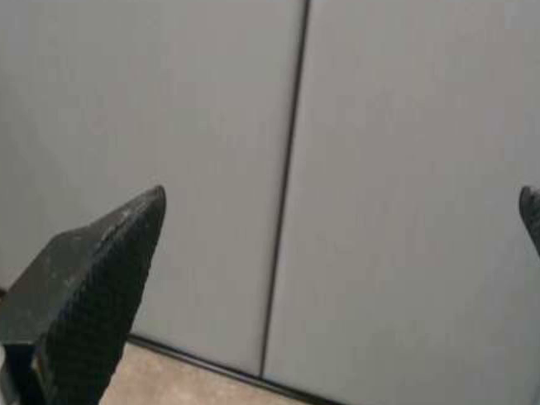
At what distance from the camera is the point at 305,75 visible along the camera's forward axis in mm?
427

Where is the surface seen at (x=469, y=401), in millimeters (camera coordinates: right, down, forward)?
(264, 198, 511)

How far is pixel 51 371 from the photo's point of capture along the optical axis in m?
0.075

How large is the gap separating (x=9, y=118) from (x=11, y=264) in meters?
0.186

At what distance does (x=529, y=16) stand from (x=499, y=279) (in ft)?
0.716

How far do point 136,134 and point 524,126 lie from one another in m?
0.435

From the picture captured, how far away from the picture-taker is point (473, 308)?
1.515 feet

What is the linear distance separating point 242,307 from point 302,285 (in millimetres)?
90

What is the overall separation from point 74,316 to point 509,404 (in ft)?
1.881

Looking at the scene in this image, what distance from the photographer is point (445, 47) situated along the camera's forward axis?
37.6 centimetres

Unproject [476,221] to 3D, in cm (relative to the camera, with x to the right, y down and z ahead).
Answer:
(22.9, 1.5, 42.5)

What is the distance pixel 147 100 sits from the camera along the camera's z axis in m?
0.484

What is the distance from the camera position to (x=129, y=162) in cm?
52.1

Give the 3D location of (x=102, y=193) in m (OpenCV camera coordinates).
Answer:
(-0.217, -0.009, 0.550)

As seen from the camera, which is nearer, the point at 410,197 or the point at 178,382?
the point at 410,197

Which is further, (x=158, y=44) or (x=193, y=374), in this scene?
(x=193, y=374)

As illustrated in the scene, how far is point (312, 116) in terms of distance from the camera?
43.8 centimetres

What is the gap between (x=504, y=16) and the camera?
1.166 ft

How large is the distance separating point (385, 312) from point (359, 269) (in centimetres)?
5.7

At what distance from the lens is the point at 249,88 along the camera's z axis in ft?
1.465
